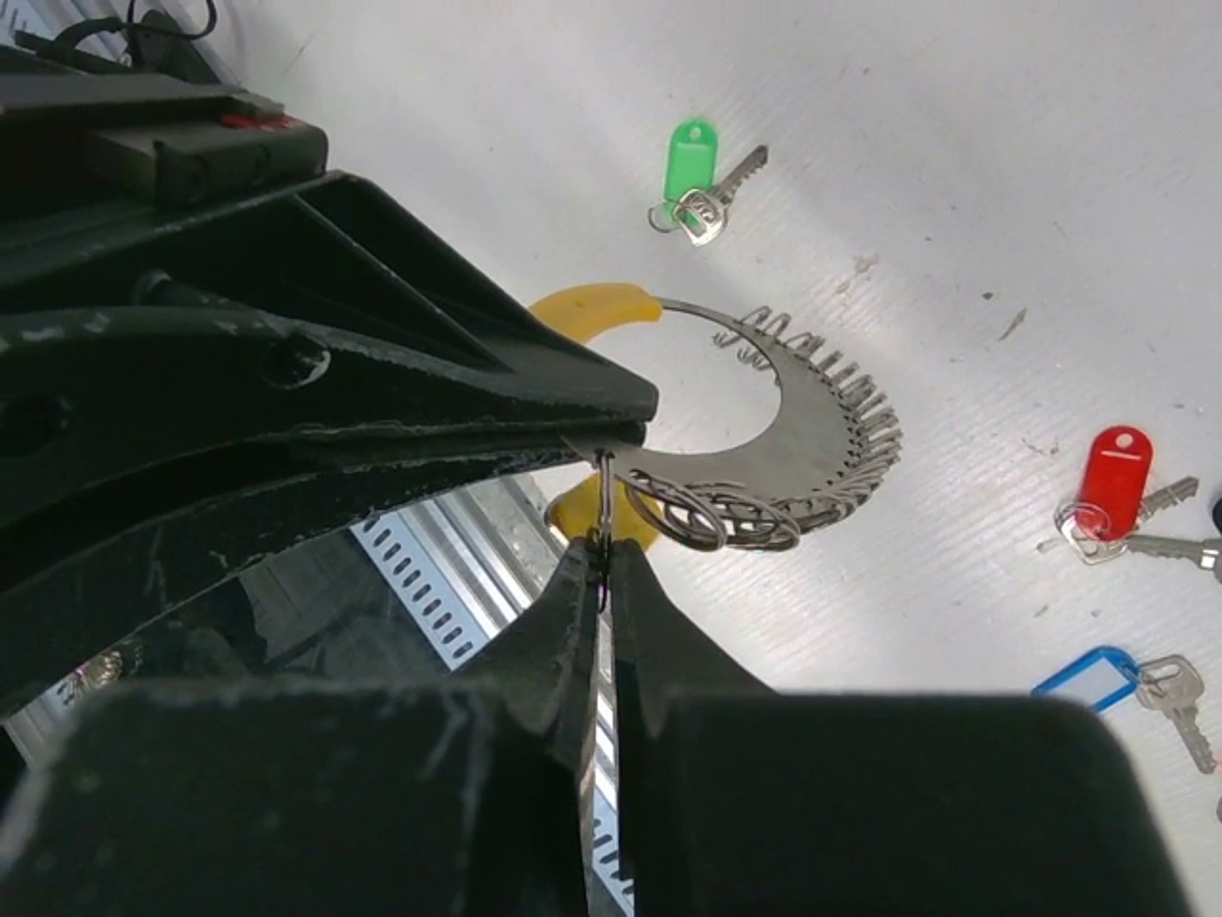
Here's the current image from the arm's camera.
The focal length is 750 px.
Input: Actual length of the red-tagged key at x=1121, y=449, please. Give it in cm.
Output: 4.9 cm
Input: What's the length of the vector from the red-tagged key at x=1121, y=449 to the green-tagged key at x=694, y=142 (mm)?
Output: 231 mm
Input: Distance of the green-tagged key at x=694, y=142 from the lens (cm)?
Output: 34.9 cm
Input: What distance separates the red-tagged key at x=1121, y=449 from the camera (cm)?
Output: 30.7 cm
